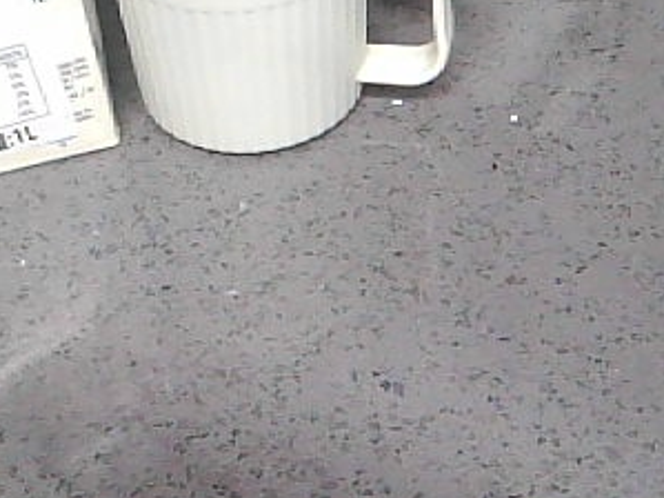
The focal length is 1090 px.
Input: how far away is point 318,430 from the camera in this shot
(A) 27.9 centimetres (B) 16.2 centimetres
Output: (A)
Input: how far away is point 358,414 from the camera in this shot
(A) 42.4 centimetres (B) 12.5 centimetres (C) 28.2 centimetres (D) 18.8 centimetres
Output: (C)
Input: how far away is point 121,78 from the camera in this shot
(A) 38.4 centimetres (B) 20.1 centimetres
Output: (A)
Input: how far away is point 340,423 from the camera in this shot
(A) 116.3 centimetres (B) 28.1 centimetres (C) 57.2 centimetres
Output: (B)
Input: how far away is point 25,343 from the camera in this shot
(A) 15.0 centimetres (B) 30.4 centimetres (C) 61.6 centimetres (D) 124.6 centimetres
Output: (B)
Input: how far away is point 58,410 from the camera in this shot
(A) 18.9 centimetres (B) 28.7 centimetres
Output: (B)
